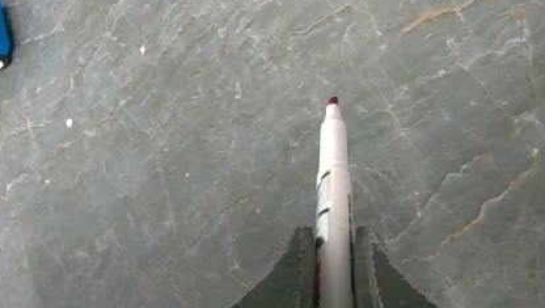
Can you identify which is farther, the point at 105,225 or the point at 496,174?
the point at 105,225

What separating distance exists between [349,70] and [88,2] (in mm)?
240

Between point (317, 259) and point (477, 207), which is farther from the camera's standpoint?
point (477, 207)

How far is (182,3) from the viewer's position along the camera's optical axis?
0.382 m

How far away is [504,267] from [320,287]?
177 millimetres

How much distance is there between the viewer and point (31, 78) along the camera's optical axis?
0.496 meters

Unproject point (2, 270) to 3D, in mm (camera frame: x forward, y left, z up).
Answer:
(521, 233, -102)

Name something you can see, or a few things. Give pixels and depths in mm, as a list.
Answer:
- marker (329, 186): 151 mm

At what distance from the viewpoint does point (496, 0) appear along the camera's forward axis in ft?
0.823

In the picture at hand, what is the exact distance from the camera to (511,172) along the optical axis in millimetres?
245

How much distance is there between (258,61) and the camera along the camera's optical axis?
0.340m

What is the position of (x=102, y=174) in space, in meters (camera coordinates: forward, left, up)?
(0.433, 0.122, -0.016)

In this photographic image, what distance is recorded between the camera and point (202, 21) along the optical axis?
1.215ft

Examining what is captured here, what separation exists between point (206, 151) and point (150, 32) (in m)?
0.098

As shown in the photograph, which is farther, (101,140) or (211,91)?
(101,140)

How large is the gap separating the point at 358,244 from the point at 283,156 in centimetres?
20.1

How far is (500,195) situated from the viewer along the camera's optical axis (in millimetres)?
247

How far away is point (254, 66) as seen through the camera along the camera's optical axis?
0.342 meters
